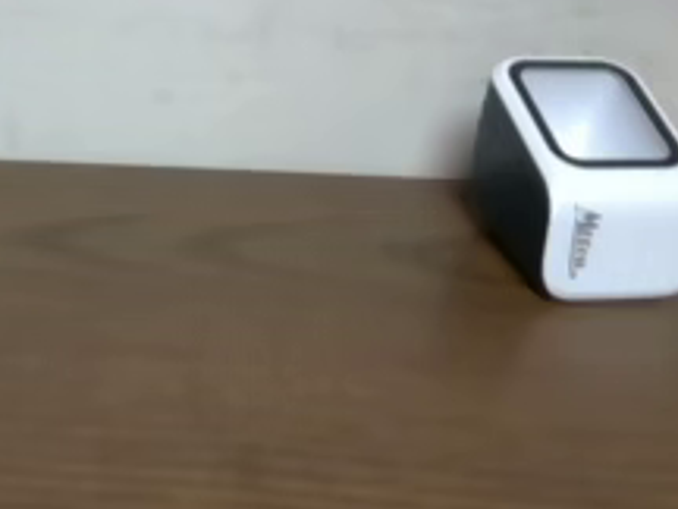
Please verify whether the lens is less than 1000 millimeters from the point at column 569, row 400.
Yes.
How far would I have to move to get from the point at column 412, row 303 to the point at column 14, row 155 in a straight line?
255 millimeters.
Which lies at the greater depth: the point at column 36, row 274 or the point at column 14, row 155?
The point at column 14, row 155.
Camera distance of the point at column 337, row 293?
507 millimeters.
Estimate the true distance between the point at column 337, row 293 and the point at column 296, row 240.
58 millimeters.
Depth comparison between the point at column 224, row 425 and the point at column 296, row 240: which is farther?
The point at column 296, row 240.
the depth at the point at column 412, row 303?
508 millimeters.
